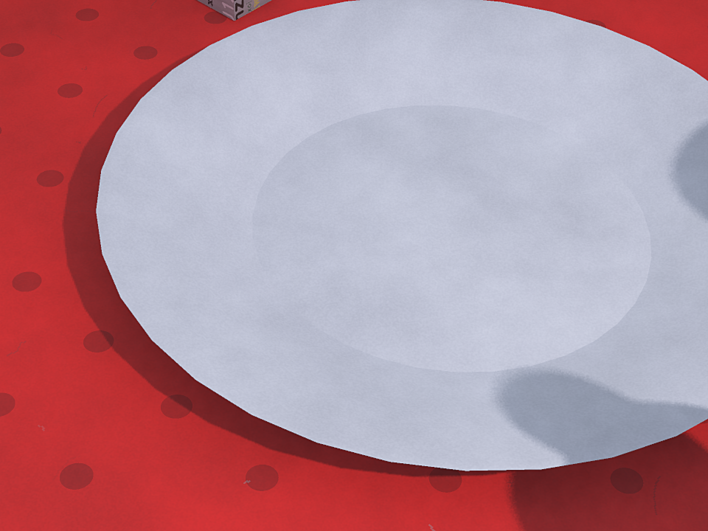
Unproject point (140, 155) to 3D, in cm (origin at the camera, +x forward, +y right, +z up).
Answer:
(45.8, -7.3, 3.7)

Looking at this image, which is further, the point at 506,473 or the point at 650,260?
the point at 650,260

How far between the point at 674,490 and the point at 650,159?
14.2cm

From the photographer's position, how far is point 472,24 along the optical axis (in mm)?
527

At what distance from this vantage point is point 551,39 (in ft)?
1.711

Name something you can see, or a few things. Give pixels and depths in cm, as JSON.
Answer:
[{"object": "plate", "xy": [425, 231], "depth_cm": 45.6}]

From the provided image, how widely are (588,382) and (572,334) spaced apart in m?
0.026

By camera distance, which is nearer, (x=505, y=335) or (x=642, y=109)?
(x=505, y=335)

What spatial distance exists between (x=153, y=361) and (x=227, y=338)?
28 mm

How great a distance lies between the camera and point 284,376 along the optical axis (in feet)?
1.288

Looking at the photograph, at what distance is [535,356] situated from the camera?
41.6cm

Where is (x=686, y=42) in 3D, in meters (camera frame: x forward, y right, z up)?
(0.554, 0.137, 0.092)

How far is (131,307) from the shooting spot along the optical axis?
402 millimetres

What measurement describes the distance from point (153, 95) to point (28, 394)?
12.9 centimetres

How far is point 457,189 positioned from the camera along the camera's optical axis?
473mm

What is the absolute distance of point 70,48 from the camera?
53.3 cm

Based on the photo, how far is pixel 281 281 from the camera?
0.436 metres

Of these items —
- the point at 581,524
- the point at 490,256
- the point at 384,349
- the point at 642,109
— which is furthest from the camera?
the point at 642,109
